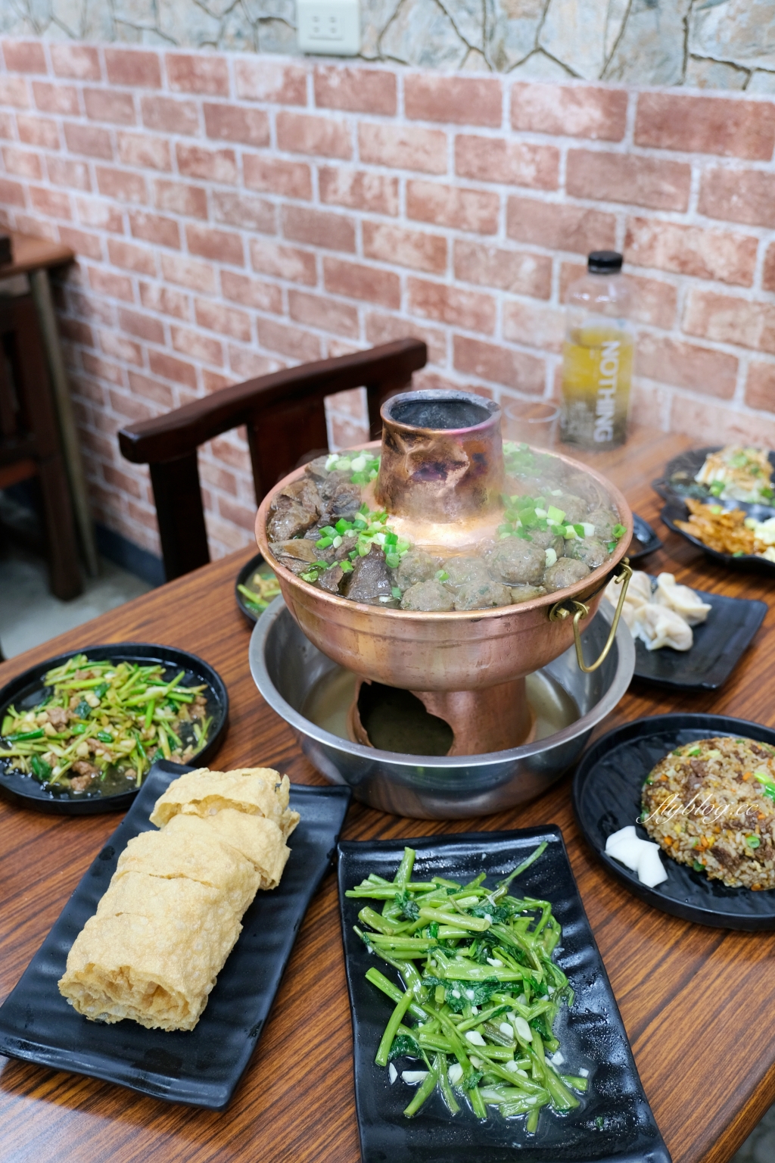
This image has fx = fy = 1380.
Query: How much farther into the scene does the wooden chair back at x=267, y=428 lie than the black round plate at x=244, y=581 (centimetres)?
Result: Around 26 centimeters
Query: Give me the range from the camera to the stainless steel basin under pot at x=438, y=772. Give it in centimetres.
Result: Around 106 centimeters
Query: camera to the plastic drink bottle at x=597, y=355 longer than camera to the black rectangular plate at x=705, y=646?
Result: Yes
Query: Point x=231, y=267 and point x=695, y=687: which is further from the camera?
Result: Point x=231, y=267
